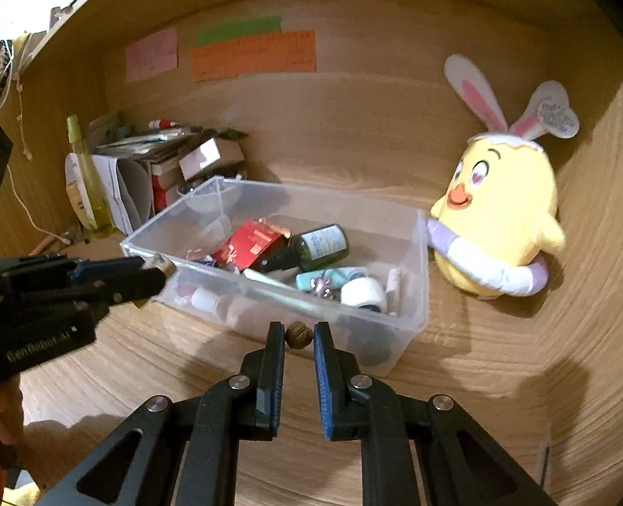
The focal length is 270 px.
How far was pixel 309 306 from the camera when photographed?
0.540ft

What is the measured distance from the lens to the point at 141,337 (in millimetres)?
212

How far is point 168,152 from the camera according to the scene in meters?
0.33

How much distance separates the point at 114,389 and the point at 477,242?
1.145 ft

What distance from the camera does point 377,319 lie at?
15.1 centimetres

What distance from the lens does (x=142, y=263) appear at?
6.38 inches

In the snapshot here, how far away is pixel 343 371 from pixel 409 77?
0.34 m

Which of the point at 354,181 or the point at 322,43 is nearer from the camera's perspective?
the point at 322,43

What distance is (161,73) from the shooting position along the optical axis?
13.42 inches

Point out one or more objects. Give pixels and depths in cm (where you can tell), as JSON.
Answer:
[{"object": "dark green bottle", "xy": [322, 247], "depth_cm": 26.9}, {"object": "clear plastic bin", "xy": [419, 281]}, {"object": "small brown nut", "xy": [299, 335], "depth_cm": 12.5}]

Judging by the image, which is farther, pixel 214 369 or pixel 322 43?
pixel 322 43

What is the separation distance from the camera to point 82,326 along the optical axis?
0.08m

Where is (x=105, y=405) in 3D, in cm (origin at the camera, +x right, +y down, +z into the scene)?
(-17.4, 12.8, 14.7)

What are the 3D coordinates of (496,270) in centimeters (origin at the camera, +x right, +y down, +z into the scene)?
(15.6, 1.2, 18.5)

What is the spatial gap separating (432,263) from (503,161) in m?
0.16

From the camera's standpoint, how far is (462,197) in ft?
0.76

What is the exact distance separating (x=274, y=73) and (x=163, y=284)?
0.32 metres

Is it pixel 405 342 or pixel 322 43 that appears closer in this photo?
pixel 405 342
